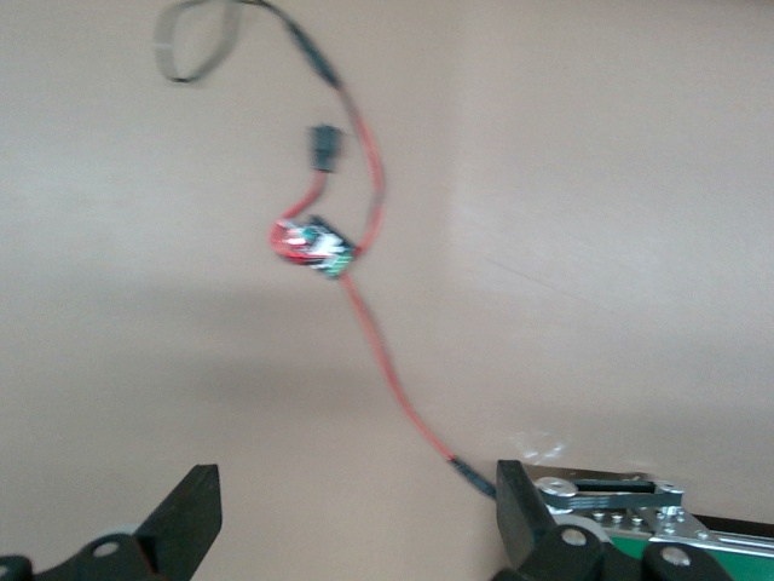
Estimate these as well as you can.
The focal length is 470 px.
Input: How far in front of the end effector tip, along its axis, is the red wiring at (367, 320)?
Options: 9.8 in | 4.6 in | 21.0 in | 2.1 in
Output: 9.8 in
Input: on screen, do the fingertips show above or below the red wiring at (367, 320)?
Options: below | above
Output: below
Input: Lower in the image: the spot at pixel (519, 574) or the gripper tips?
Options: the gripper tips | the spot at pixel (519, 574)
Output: the spot at pixel (519, 574)
